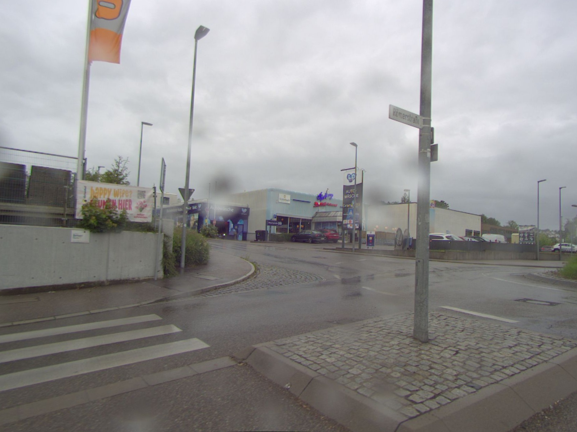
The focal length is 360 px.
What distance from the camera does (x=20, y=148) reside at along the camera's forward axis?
8.66 metres

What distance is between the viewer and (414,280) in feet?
13.9

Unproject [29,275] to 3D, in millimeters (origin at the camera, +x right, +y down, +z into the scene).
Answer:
(-6130, 1353, 8091)

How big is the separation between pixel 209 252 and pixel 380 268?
7353 millimetres

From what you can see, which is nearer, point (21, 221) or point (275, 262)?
point (21, 221)

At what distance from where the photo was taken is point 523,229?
40.6 metres

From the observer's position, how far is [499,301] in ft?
26.2

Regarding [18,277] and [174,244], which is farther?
[174,244]

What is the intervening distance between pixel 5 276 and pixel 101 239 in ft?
7.09

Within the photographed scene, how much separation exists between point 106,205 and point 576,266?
16.1 metres

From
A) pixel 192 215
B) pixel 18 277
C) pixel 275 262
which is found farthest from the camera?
pixel 192 215

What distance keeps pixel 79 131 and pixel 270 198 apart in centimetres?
3380

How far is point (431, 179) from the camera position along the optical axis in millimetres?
4235

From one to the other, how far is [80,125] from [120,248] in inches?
132

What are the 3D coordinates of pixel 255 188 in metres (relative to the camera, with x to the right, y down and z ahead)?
(-4.19, -3.44, 45.21)

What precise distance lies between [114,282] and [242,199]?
38461 mm

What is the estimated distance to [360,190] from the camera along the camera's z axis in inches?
1090

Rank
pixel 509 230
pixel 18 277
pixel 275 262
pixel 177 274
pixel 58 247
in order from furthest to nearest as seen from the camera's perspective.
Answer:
1. pixel 509 230
2. pixel 275 262
3. pixel 177 274
4. pixel 58 247
5. pixel 18 277

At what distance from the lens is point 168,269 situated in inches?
415

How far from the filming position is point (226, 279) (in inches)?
398

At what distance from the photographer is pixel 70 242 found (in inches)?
342

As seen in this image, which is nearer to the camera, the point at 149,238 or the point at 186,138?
the point at 149,238

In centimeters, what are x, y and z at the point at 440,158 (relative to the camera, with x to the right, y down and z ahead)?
(179, -65, 429)
